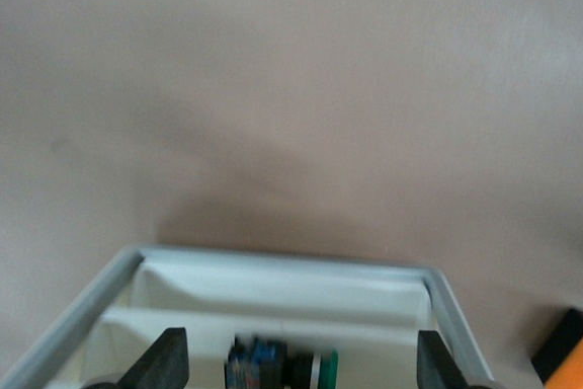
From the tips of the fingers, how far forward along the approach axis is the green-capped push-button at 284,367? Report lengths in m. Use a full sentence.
In the pointing direction, the distance still to close between the jaws and the green-capped push-button at 284,367 is 0.104 m.
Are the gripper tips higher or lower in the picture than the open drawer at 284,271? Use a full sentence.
In the picture, the gripper tips appear lower than the open drawer at 284,271.
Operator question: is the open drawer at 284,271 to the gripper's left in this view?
yes
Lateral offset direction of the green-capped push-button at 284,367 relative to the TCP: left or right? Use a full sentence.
Horizontally, the green-capped push-button at 284,367 is offset from the gripper to the left.
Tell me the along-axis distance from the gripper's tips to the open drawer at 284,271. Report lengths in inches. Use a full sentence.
Along where the gripper points, the separation between its tips and the open drawer at 284,271 is 7.1 in.
